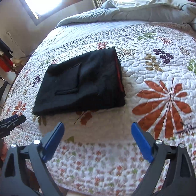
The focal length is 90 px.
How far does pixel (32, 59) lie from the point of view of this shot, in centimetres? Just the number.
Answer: 68.3
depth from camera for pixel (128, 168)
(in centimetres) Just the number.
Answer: 14.8
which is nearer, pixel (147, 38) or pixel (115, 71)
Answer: pixel (115, 71)
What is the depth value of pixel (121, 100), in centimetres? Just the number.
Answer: 20.2
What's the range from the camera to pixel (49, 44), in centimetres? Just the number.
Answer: 77.0
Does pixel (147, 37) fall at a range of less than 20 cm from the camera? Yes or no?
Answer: no
